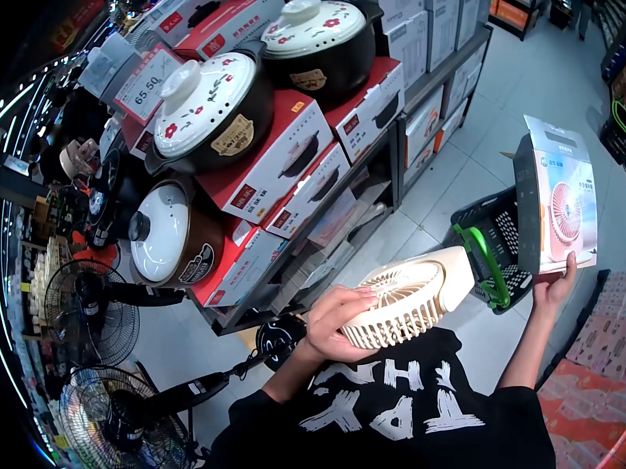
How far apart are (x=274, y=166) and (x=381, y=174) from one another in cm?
64.2

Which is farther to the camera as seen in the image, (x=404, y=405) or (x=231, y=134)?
(x=231, y=134)

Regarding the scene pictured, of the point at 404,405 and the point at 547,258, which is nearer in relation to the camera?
the point at 404,405

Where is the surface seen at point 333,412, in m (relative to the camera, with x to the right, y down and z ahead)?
(0.016, 0.200, 0.217)

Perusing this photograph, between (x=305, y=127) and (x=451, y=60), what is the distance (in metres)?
0.642

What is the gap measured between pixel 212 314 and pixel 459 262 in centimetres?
65.3

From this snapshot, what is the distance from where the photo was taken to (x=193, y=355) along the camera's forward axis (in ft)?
6.415

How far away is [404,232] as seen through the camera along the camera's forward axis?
1.368 m

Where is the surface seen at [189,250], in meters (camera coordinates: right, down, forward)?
(-0.221, 0.027, 0.390)

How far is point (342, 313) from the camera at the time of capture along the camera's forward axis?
257mm

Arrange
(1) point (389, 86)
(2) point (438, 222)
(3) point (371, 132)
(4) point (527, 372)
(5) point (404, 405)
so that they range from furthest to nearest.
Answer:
(2) point (438, 222) > (3) point (371, 132) > (1) point (389, 86) > (4) point (527, 372) > (5) point (404, 405)

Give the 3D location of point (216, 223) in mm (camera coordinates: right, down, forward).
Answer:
(-199, -23, 467)

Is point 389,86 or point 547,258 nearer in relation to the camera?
point 547,258

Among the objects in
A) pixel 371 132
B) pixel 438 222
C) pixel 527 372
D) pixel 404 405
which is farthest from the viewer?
pixel 438 222

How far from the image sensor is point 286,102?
1.205ft

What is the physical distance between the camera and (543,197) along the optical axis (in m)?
0.260

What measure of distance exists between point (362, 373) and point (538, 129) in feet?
1.723

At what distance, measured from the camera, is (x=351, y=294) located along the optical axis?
284 millimetres

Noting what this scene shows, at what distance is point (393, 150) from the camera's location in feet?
2.344

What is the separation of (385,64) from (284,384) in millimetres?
642

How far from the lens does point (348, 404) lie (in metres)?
0.230

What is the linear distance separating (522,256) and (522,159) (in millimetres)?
184

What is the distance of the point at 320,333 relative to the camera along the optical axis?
0.269 meters
